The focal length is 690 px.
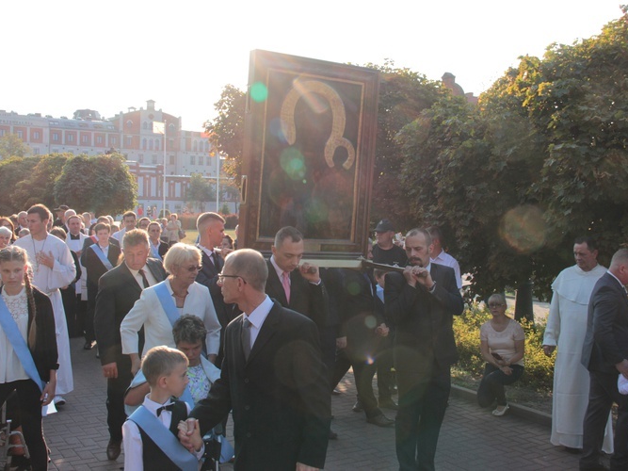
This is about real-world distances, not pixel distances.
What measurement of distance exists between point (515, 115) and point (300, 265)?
4263mm

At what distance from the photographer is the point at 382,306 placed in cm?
875

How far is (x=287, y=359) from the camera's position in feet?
11.8

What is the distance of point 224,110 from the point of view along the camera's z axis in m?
19.6

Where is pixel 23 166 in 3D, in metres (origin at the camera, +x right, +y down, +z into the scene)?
(-20.32, -4.84, 48.83)

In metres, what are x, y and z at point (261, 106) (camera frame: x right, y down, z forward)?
(-0.42, -1.02, 5.51)

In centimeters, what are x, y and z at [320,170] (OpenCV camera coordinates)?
(6, -55, 587)

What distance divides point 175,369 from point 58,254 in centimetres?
517

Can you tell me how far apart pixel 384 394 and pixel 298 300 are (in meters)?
3.00

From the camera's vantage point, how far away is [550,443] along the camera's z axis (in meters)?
7.28

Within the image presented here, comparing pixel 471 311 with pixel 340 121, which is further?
pixel 471 311

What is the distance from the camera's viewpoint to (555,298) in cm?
721

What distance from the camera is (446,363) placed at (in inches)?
218

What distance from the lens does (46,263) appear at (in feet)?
27.4

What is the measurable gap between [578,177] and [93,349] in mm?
8252

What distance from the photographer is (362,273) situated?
8.10 meters

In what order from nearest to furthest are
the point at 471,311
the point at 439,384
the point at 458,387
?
the point at 439,384 → the point at 458,387 → the point at 471,311

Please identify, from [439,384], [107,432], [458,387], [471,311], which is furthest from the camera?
[471,311]

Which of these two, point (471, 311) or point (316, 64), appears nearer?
point (316, 64)

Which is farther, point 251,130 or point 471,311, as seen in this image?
point 471,311

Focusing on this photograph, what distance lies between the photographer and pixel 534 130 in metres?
8.31

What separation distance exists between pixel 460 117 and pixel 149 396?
23.5 ft

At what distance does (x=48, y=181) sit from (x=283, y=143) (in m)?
40.0
